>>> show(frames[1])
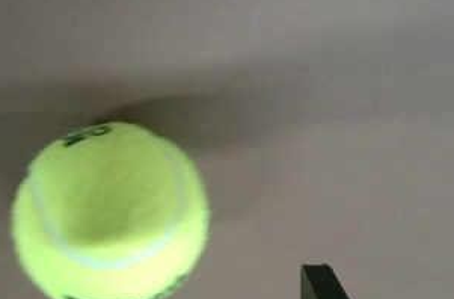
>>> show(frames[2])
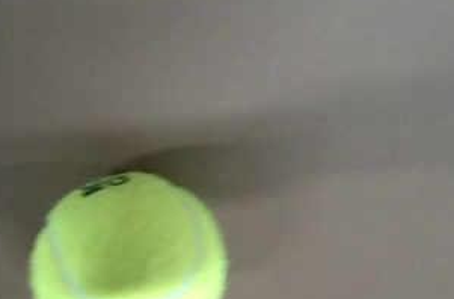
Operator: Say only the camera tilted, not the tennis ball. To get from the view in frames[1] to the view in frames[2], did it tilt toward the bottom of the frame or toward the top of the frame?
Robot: toward the top of the frame
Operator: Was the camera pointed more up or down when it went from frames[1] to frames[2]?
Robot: up
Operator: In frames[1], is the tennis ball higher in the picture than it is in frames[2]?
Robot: yes
